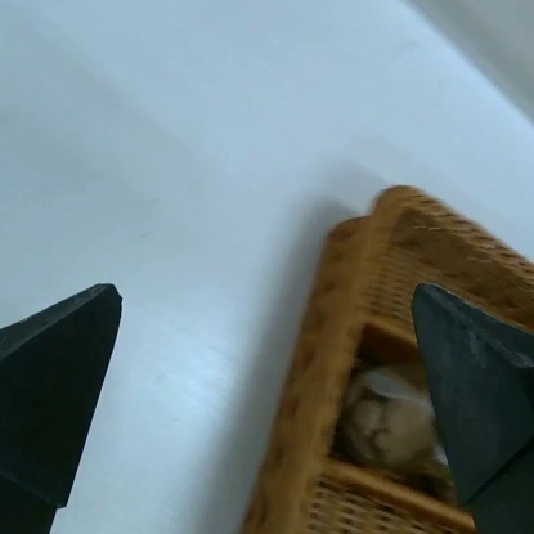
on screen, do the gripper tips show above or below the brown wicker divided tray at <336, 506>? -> The gripper tips appear above the brown wicker divided tray at <336, 506> in the image.
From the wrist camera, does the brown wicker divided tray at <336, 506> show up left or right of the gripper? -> The answer is right.
